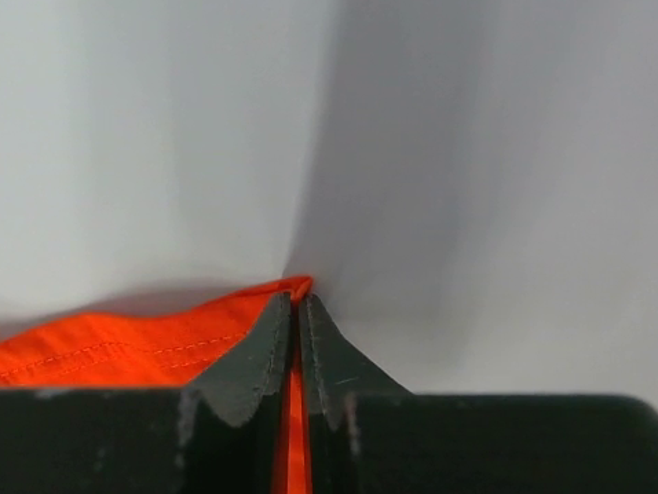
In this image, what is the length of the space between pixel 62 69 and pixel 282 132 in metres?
0.064

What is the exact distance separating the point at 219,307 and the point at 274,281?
1.9 centimetres

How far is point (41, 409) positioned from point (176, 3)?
4.55 inches

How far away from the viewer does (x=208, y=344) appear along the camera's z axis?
0.172 metres

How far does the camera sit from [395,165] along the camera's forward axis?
0.138 metres

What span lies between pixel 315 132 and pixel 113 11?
60 mm

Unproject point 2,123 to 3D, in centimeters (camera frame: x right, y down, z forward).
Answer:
(-9.7, -3.7, 15.2)

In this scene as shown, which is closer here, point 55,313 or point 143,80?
point 143,80

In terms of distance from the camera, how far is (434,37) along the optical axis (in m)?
0.122

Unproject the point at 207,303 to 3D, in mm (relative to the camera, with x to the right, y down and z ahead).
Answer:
(-37, 17, 163)

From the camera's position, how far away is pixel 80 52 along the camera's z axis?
138mm

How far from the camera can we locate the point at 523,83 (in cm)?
12.5

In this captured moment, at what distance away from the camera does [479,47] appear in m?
0.122

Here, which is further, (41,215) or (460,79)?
(41,215)

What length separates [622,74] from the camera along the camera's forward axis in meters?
0.122

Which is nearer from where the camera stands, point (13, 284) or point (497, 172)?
point (497, 172)

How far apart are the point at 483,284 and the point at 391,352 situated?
0.118ft

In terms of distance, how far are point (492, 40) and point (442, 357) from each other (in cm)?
9.2

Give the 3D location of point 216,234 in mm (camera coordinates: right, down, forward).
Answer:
(-32, -4, 153)

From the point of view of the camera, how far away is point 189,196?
150 millimetres

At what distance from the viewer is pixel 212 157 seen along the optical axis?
143 millimetres
